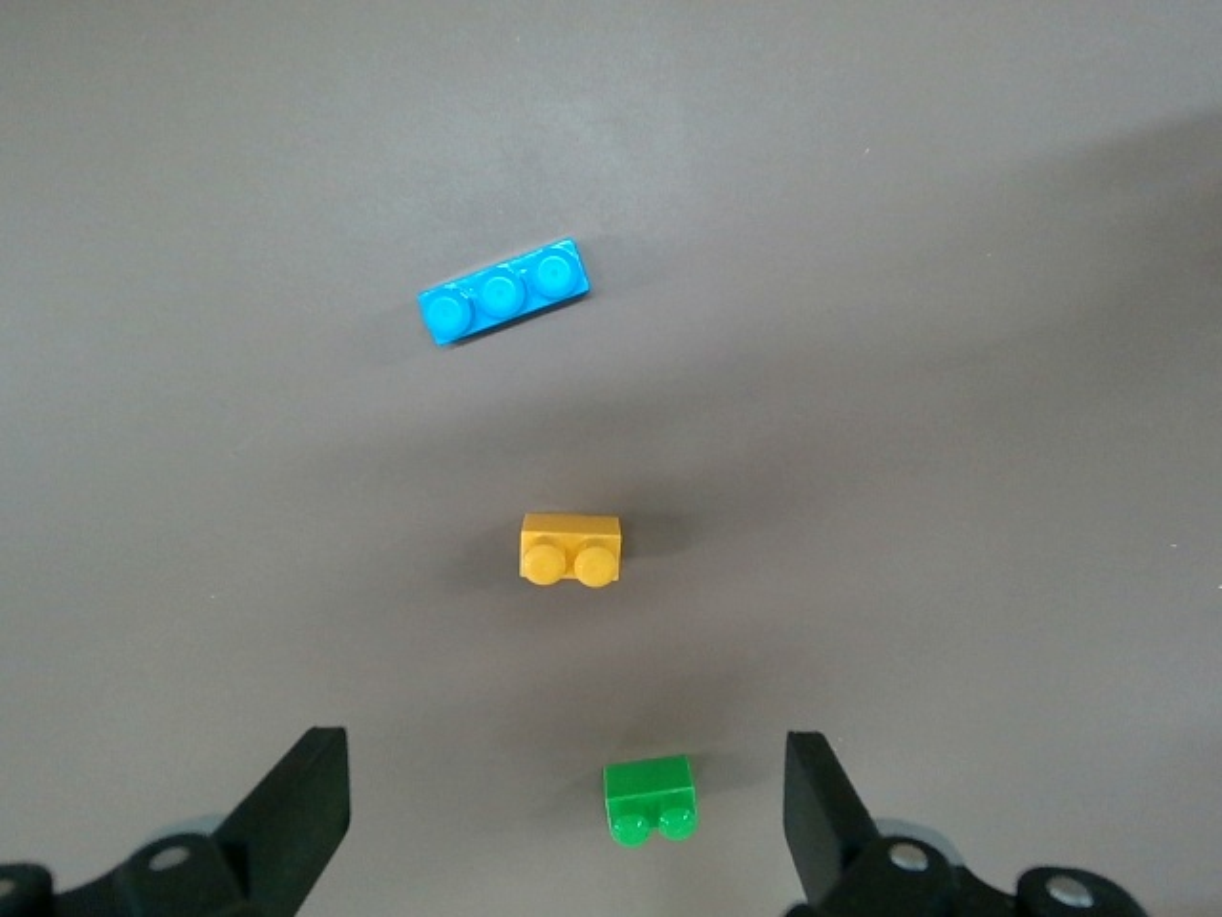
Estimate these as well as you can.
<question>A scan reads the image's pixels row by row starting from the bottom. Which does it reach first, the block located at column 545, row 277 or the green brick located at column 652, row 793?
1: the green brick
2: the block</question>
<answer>1</answer>
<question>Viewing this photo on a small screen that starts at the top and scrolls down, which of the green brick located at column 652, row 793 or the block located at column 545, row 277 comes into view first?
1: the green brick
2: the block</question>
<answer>2</answer>
